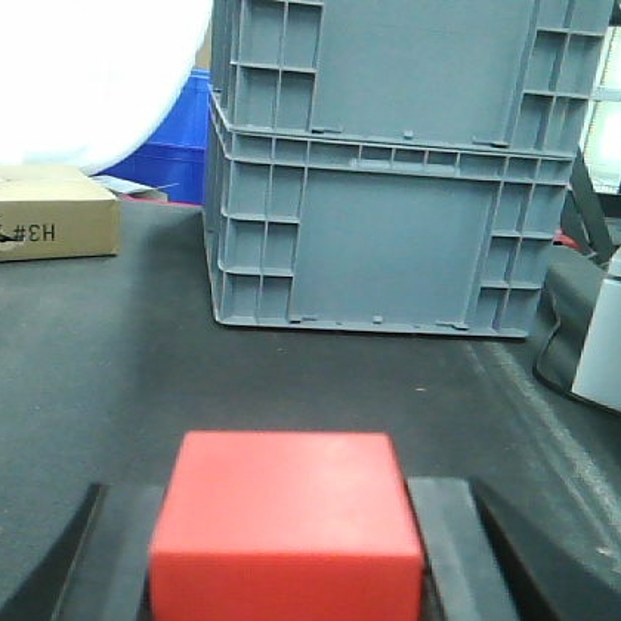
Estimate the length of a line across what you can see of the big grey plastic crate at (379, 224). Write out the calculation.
Physical size ≈ 21.5 cm
Endpoints: (365, 330), (391, 145)
Size in pixels = √((391 − 365)² + (330 − 145)²) = 187 px
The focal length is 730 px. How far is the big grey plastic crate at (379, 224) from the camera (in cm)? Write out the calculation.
Distance = focal length × physical size ÷ size in pixels = 730 × 21.5 ÷ 187 = 83.9 cm
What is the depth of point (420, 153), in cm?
79.5
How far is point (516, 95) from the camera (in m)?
0.79
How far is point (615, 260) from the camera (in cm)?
70.8
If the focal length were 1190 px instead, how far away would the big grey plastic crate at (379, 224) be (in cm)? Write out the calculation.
Distance = focal length × physical size ÷ size in pixels = 1190 × 21.5 ÷ 187 = 136.8 cm
